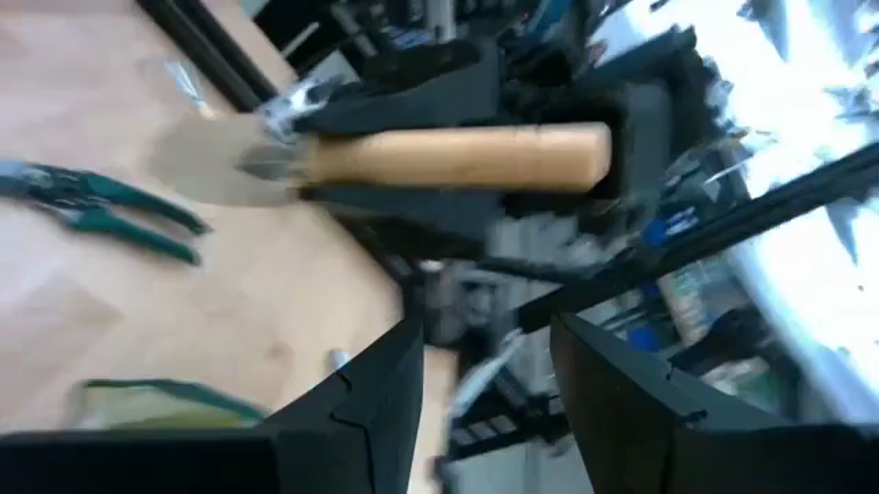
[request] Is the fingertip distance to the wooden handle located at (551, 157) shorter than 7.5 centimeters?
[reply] yes
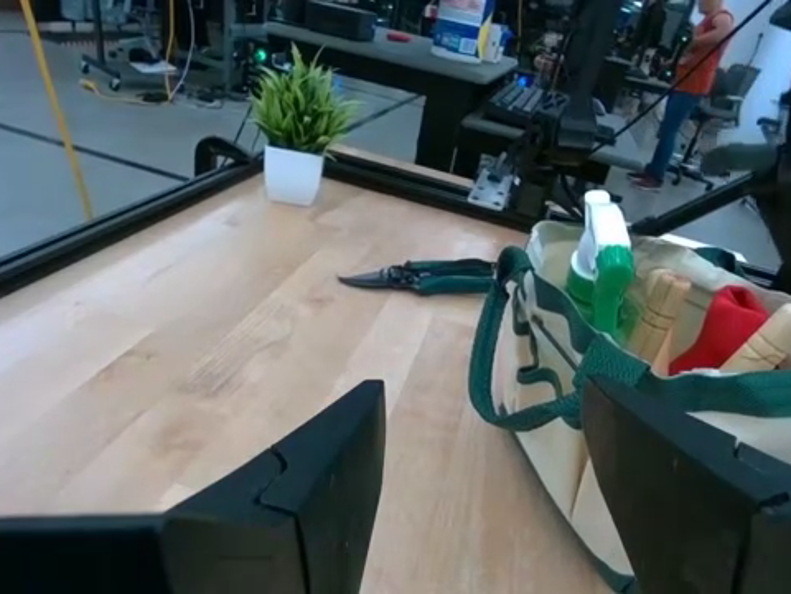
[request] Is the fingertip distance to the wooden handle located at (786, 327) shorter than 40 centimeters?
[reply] yes
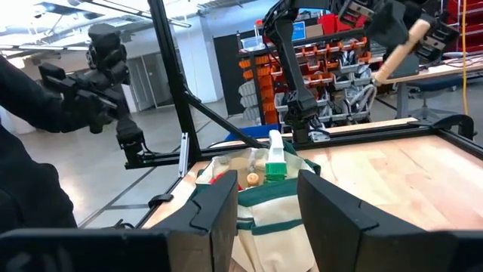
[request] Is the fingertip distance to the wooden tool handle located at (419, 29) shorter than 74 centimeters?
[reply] yes
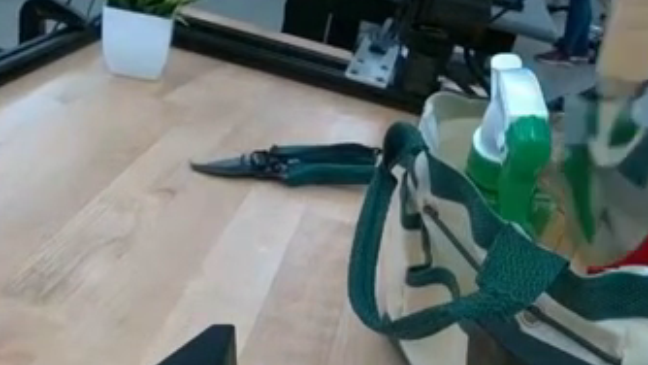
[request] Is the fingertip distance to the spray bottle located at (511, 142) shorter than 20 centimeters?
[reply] yes
